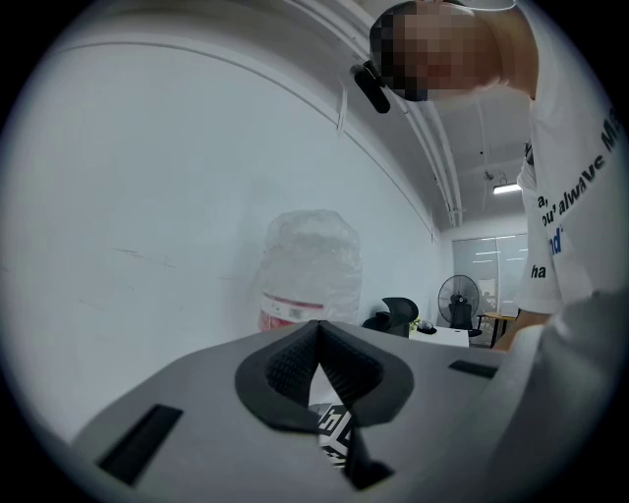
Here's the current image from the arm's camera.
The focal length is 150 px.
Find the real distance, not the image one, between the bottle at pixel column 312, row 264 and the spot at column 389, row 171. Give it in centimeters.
Somewhere around 135.5 centimeters.
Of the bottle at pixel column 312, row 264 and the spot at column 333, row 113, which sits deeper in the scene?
The spot at column 333, row 113 is more distant.
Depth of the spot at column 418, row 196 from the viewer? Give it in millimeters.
Roughly 1799 millimeters.
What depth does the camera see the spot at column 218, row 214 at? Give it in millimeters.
Approximately 377 millimeters.
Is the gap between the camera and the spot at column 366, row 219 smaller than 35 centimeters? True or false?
False
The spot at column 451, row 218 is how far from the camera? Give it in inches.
That's 99.3 inches.
